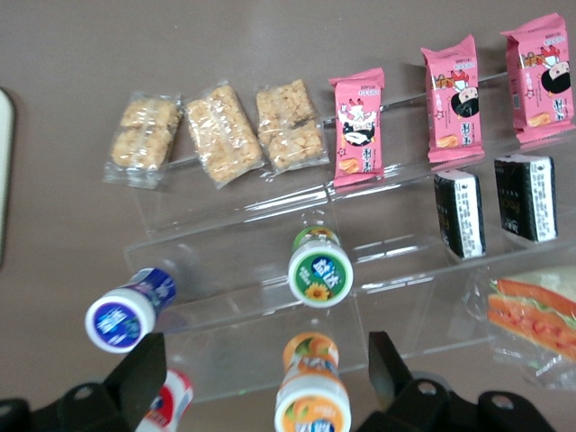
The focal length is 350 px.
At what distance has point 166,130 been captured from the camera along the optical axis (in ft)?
1.358

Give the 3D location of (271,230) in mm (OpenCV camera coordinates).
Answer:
(-27, 19, 455)

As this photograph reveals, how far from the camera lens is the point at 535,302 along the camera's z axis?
0.270 metres

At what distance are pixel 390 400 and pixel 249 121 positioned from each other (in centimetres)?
37.7

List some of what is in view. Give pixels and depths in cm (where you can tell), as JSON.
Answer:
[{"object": "green gum", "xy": [318, 271], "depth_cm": 29.3}, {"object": "orange canister", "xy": [310, 401], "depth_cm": 24.3}, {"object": "clear stepped shelf", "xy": [270, 296]}]

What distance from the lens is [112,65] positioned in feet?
1.406

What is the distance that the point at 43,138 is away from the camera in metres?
0.448

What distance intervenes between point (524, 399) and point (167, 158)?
1.344 feet

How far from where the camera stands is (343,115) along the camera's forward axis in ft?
1.206

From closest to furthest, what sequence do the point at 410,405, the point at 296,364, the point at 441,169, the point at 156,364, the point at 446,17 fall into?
the point at 410,405
the point at 156,364
the point at 296,364
the point at 441,169
the point at 446,17

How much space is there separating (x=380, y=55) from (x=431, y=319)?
1.135 ft

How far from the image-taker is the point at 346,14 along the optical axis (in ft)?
1.343

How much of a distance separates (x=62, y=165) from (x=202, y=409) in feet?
1.304

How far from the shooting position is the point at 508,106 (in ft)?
1.368

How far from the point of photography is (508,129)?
0.420 meters

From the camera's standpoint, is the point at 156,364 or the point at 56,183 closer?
the point at 156,364

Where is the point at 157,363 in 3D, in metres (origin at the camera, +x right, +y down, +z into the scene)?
(-0.051, 0.056, 0.132)

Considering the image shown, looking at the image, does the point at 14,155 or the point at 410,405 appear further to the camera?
the point at 14,155
